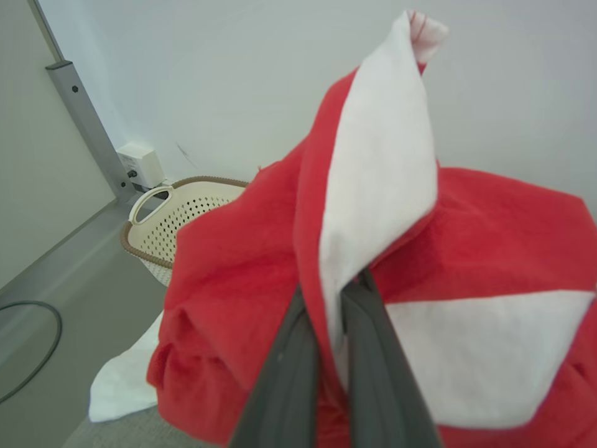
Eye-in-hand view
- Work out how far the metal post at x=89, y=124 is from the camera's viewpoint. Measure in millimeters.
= 623
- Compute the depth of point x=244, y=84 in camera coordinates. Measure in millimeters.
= 491
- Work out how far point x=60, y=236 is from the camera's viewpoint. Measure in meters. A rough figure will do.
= 0.62
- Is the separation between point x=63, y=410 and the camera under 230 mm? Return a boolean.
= false
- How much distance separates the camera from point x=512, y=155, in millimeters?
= 348
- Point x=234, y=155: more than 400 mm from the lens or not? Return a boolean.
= true
